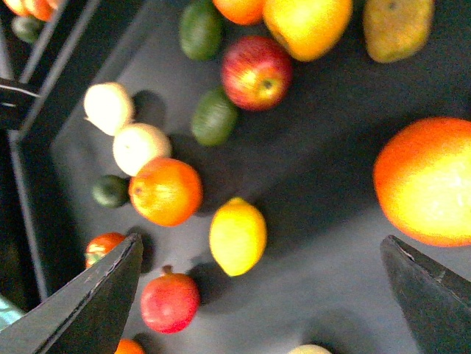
Sideways adjustment for the orange seen at (422, 167) in cm? Return JSON. Count right as positive. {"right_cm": 12.1}
Tell me the along-axis distance from the gripper's tips to the orange seen at (422, 167). (Unit: cm) Return JSON. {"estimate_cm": 10.3}
